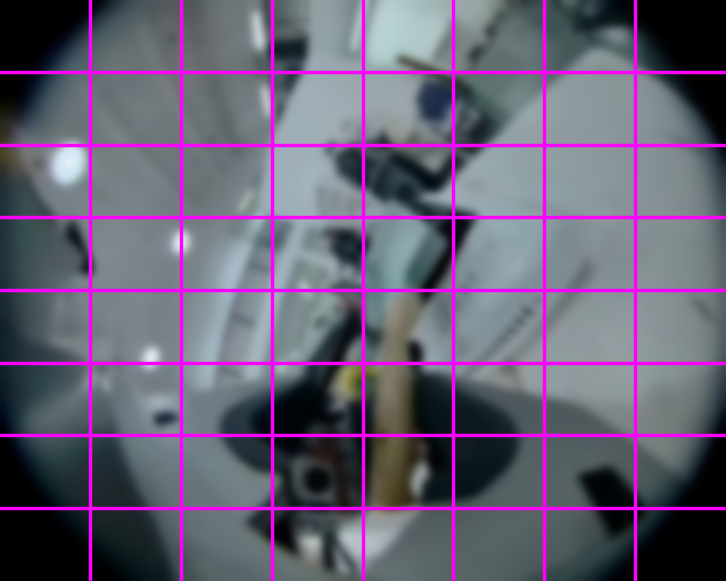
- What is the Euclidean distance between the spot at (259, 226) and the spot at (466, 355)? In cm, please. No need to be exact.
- 545 centimetres
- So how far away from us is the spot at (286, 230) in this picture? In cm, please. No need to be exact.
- 437 centimetres
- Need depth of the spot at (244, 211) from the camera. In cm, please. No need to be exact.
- 410 centimetres
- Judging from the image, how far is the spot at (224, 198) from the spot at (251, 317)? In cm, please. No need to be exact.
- 343 centimetres
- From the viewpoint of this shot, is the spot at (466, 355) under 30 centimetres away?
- yes
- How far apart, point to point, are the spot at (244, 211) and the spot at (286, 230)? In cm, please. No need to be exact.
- 145 centimetres
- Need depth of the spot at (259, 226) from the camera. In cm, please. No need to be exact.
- 427 centimetres
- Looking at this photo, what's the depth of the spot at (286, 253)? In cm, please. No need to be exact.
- 424 centimetres
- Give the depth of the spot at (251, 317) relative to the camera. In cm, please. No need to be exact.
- 391 centimetres
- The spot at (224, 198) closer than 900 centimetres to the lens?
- yes
